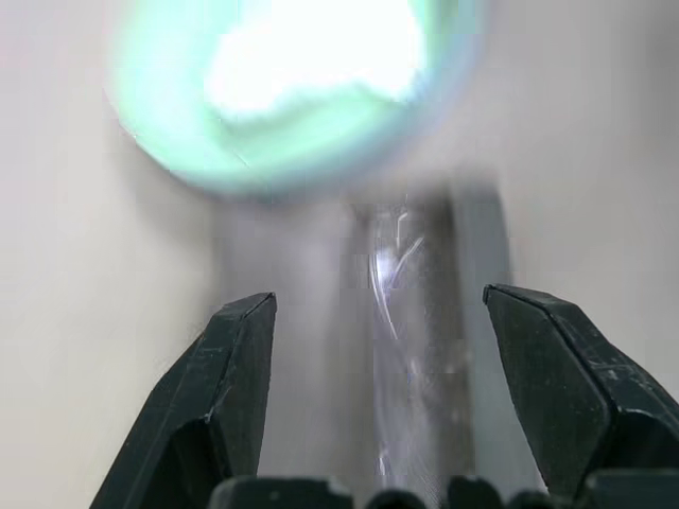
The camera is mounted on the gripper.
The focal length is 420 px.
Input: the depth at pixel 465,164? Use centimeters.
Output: 16.3
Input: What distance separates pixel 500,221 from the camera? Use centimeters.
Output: 15.5
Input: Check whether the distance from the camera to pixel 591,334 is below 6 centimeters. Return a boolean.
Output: false
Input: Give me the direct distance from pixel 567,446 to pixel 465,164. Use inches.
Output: 4.6
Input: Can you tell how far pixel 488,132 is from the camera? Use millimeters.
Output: 165
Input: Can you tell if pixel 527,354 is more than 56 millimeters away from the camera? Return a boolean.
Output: true
